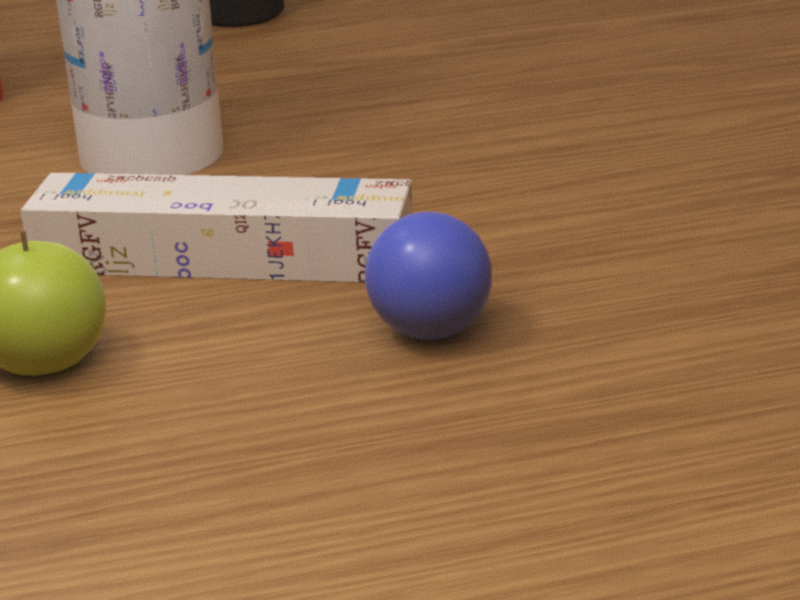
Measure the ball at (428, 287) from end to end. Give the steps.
True size ≈ 5.9 cm
Opposite edges: (428, 212), (428, 339)
Size in the image = 339 − 212 = 127 px
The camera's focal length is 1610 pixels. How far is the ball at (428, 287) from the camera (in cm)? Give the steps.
Depth = focal length × true size ÷ size in the image = 1610 × 5.9 ÷ 127 = 74.8 cm
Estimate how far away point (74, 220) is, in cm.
83.2
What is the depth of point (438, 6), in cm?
122.4
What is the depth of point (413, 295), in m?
0.737
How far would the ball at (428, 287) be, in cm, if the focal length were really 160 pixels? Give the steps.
Depth = focal length × true size ÷ size in the image = 160 × 5.9 ÷ 127 = 7.4 cm
